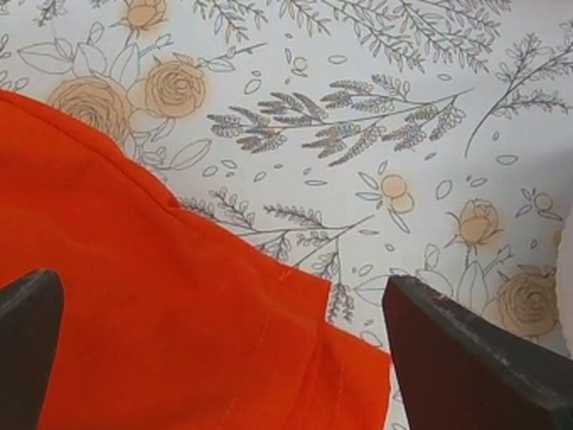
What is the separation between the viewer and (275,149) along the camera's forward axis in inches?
11.25

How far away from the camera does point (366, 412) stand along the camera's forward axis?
251 mm

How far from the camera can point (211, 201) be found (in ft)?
0.921

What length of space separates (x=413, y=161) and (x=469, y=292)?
0.196 ft

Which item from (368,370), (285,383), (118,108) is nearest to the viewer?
(285,383)

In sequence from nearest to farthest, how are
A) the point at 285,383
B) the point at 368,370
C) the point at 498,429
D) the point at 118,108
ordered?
1. the point at 498,429
2. the point at 285,383
3. the point at 368,370
4. the point at 118,108

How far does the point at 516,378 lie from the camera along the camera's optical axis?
0.295 ft

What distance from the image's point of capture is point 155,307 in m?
0.239

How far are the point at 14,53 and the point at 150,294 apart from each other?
0.432ft

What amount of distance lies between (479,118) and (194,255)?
0.452 feet

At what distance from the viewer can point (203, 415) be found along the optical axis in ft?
0.735

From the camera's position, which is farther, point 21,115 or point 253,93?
point 253,93

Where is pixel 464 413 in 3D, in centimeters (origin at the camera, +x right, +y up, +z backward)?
(2.7, -3.1, -10.5)

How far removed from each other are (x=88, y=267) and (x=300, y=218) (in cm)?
9.3

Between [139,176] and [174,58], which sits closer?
[139,176]

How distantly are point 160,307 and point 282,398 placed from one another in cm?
5.4

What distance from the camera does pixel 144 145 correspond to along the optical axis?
282 mm

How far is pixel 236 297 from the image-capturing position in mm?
251

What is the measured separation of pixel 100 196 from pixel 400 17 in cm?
15.4

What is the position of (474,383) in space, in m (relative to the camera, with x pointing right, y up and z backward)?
(0.028, -0.025, -0.101)

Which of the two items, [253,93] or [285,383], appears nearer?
[285,383]

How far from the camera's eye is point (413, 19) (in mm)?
298

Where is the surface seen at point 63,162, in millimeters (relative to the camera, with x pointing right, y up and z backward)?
(-85, 20, -246)
